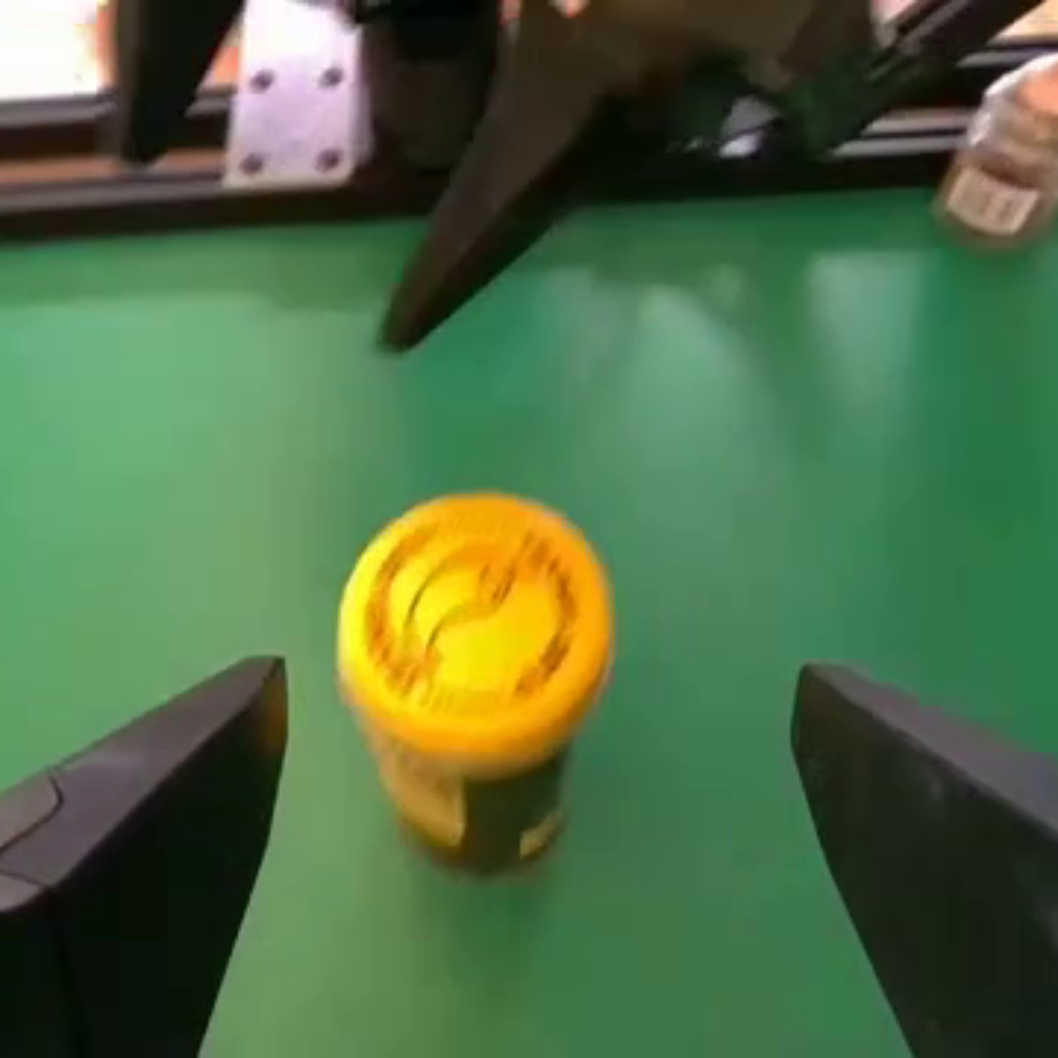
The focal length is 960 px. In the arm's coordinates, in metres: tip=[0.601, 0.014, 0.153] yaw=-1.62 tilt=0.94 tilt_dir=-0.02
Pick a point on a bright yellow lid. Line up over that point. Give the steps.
Bright yellow lid: pixel (480, 606)
Spot straight below the gripper: (528, 958)
Offset right in the image ~ -0.008 m
Offset up in the image ~ 0.035 m
Image right, in the arm's axes = (cos(yaw), sin(yaw)) = (cos(-1.62), sin(-1.62)) = (-0.049, -0.999)
Image up, in the arm's axes = (-sin(yaw), cos(yaw)) = (0.999, -0.049)
Move = offset right * image right + offset up * image up = -0.008 * (-0.049, -0.999) + 0.035 * (0.999, -0.049) = (0.035, 0.006) m
Goal = tip + move = (0.601, 0.014) + (0.035, 0.006) = (0.636, 0.020) m
Distance to move = sqrt(0.035**2 + 0.006**2) = 0.036 m
Lined up to begin with (within 0.02 m)? 0.036 >= 0.02, so no
